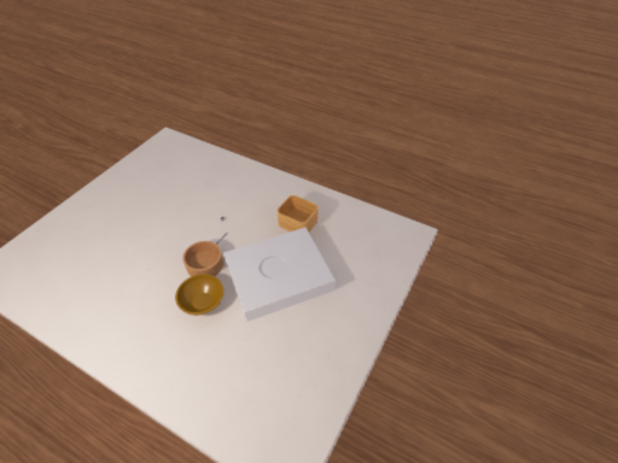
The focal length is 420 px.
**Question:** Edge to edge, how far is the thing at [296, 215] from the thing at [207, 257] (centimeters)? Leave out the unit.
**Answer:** 14.4

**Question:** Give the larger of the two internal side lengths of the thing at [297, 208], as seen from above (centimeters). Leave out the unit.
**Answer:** 7.0

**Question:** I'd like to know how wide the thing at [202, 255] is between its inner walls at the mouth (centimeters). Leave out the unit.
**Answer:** 6.8

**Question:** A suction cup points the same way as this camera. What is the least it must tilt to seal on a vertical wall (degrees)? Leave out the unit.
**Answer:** 48

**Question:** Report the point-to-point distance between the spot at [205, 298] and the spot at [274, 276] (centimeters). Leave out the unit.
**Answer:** 13.8

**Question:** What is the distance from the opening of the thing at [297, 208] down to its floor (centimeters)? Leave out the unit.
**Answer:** 4.0

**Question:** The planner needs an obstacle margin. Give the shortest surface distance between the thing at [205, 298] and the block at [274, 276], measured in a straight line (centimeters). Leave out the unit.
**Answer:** 2.1

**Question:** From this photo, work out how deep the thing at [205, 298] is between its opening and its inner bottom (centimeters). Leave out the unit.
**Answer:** 2.6

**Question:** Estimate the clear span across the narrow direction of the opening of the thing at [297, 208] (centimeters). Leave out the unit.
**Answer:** 6.1

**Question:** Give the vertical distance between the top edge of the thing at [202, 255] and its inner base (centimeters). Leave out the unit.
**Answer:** 2.7

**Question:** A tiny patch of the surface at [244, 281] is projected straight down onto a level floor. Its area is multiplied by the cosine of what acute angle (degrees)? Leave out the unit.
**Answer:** 0

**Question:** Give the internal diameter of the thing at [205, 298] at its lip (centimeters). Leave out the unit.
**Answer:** 8.2

